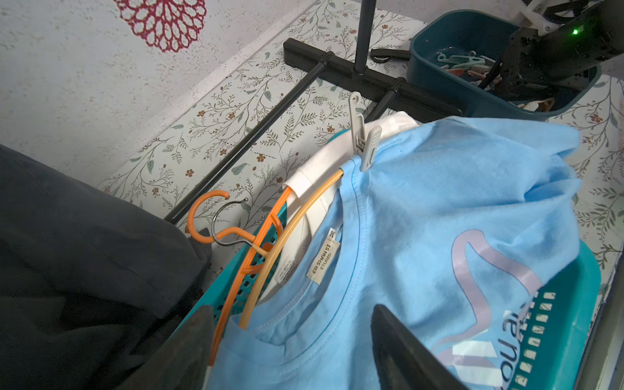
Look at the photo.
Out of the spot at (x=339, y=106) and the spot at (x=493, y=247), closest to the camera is the spot at (x=493, y=247).
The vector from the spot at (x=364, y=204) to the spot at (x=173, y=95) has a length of 47.2 cm.
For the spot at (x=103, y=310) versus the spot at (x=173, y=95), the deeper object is the spot at (x=173, y=95).
